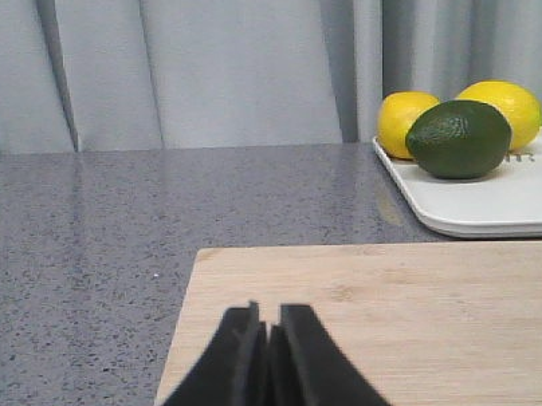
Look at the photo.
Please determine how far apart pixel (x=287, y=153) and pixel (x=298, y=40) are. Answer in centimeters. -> 11.7 cm.
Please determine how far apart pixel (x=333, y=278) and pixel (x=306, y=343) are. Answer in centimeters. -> 25.1 cm.
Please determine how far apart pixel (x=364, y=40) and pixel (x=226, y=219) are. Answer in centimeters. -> 28.8 cm.
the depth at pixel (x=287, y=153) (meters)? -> 0.674 m.
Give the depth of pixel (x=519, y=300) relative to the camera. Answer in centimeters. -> 32.2 cm.
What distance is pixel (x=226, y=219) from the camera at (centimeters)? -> 49.7 cm.
